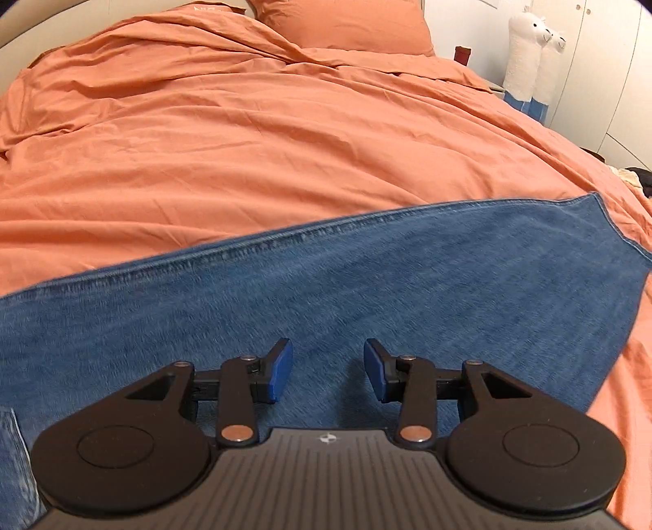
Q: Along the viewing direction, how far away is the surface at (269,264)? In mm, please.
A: around 203 millimetres
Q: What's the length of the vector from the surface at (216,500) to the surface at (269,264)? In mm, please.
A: around 171 millimetres
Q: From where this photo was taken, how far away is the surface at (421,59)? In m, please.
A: around 0.732 metres
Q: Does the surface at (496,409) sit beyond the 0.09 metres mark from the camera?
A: no
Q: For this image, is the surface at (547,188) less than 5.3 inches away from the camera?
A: no
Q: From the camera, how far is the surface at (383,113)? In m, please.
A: around 0.422 metres
